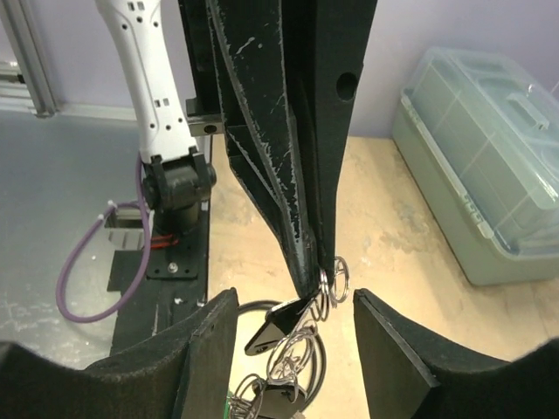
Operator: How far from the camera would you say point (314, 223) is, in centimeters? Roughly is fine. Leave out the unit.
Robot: 15
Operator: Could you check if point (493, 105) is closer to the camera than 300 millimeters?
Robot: No.
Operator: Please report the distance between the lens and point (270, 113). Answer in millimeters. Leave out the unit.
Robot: 129
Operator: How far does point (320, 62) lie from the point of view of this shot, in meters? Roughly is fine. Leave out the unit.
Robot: 0.12
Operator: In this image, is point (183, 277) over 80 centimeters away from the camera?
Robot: No.
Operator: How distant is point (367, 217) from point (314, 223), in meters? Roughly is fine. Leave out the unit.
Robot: 0.54
